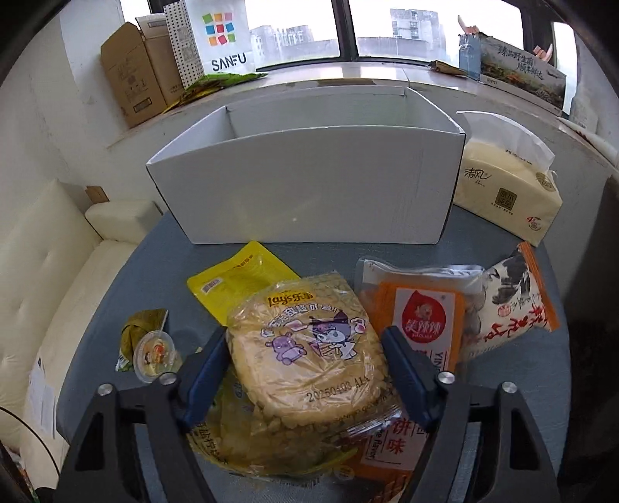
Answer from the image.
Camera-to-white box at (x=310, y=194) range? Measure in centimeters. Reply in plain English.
19.2 centimeters or so.
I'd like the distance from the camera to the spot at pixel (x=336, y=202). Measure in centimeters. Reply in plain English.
About 19.5 centimeters.
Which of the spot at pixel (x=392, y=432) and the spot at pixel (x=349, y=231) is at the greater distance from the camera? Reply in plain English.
the spot at pixel (x=349, y=231)
